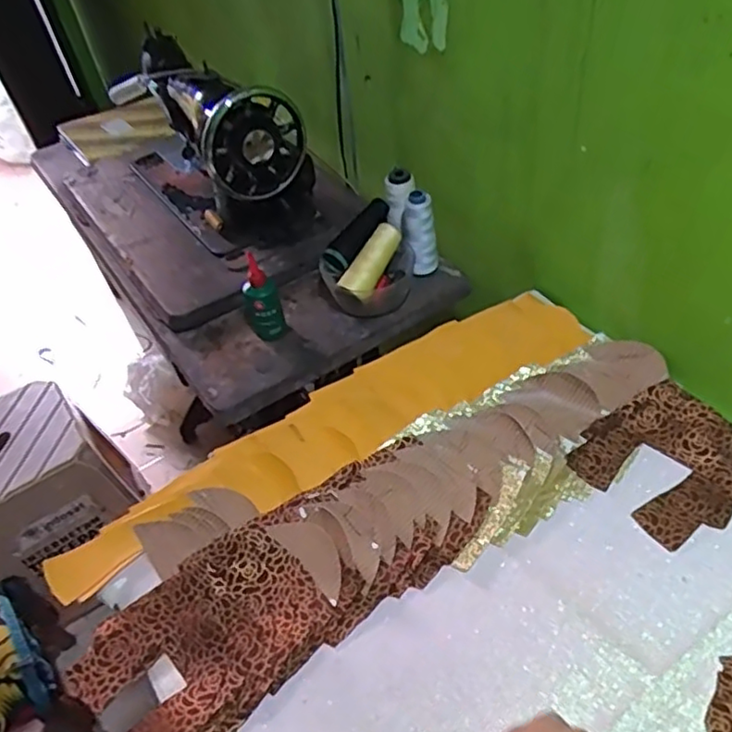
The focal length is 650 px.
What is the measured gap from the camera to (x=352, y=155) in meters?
1.093

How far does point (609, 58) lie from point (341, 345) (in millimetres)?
430

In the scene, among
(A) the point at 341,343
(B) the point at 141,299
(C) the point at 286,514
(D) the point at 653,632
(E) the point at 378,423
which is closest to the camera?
(D) the point at 653,632

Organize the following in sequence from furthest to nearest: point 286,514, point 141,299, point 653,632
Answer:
1. point 141,299
2. point 286,514
3. point 653,632

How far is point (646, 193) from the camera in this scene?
65.8 centimetres

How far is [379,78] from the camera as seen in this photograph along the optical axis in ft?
3.185

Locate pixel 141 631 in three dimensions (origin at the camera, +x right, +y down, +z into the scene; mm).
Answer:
(-204, 241, 577)

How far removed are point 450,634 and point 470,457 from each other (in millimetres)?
187

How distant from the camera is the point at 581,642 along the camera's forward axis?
52.5 cm

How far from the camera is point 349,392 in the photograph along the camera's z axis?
723mm

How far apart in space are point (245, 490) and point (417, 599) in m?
0.209

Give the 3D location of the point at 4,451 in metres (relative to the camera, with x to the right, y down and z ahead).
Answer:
(-0.696, 0.167, 1.266)

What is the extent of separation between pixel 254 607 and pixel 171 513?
0.136m

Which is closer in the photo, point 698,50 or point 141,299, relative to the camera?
point 698,50

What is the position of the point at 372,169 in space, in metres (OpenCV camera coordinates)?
(0.012, -0.312, 1.067)

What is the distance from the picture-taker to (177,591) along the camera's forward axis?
1.949 feet

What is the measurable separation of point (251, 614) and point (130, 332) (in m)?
1.822

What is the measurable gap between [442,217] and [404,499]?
1.555 feet

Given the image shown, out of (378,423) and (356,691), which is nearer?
(356,691)

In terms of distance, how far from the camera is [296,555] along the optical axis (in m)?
0.608

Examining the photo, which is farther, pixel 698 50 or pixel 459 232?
pixel 459 232

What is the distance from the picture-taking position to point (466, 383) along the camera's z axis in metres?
0.742

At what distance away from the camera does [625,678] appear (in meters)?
0.500
